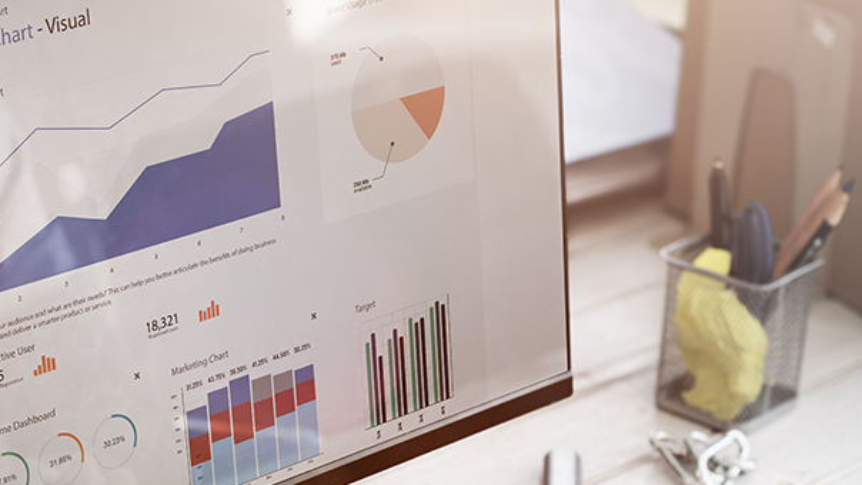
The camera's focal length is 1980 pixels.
[request] how wide would u say the crumpled yellow paper near (717, 341) is
[reply] 2.0 in
[request] Length of the crumpled yellow paper near (717, 341) (longest side)?
[reply] 3.9 in
[request] The crumpled yellow paper near (717, 341) is how far from the camera?
[reply] 44.4 in
